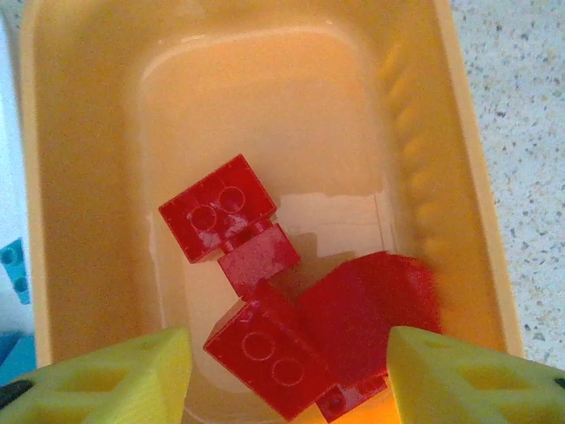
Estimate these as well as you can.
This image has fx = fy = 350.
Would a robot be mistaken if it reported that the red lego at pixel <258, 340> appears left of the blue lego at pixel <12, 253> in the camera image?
Yes
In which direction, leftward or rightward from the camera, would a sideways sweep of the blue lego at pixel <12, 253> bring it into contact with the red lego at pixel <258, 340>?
Rightward
